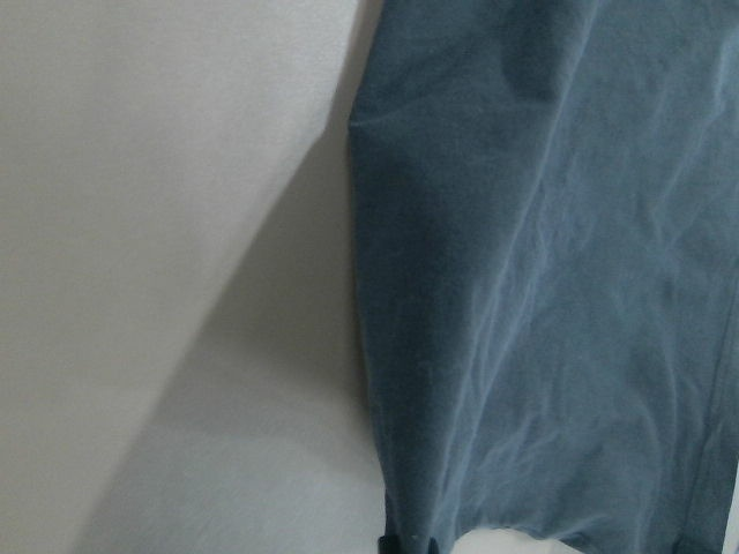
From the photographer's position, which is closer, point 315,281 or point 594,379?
point 315,281

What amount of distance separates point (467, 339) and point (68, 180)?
5.07 inches

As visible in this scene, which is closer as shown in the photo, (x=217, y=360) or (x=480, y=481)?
(x=217, y=360)

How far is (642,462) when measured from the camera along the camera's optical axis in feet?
1.085

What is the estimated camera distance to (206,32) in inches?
6.59

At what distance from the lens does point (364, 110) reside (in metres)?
0.196

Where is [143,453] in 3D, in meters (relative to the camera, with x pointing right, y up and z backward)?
(-0.074, -0.057, -0.176)

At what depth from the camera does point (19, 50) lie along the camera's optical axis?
0.467 feet

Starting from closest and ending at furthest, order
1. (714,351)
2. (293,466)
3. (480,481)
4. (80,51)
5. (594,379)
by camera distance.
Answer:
1. (80,51)
2. (293,466)
3. (480,481)
4. (594,379)
5. (714,351)

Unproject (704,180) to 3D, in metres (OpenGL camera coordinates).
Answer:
(0.210, 0.062, -0.336)

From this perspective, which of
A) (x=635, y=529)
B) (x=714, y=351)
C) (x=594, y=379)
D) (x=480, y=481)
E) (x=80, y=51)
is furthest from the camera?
(x=714, y=351)

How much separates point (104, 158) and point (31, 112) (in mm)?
21

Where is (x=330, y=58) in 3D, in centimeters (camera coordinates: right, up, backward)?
(-1.4, 7.9, -19.1)

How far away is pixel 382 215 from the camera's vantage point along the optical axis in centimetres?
19.0

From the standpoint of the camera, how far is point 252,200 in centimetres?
18.4

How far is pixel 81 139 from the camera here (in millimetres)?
153

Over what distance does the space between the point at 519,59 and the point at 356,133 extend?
0.238ft

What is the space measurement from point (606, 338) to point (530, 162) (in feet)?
0.456

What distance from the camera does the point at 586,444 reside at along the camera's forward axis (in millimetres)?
300

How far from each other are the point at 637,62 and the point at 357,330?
0.209 meters

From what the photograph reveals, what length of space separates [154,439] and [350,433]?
0.255ft

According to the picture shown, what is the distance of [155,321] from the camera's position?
6.78 inches
